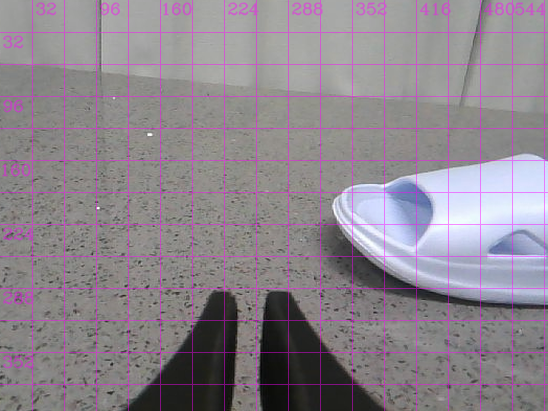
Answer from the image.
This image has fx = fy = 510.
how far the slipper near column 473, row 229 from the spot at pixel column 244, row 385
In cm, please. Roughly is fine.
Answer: 14
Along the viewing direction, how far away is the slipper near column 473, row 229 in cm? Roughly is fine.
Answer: 27
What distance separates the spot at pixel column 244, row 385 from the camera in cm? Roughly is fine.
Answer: 21
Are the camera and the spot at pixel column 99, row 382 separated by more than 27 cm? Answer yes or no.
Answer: no
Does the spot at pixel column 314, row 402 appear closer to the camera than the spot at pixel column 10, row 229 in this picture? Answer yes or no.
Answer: yes
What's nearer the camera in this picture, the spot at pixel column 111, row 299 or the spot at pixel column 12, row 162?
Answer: spot at pixel column 111, row 299
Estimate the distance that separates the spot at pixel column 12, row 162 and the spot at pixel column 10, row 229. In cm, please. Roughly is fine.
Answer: 10
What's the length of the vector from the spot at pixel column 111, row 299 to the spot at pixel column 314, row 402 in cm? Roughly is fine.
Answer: 19
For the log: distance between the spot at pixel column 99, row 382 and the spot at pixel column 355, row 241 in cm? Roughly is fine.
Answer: 14
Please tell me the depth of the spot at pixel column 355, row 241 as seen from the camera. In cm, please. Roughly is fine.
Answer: 27
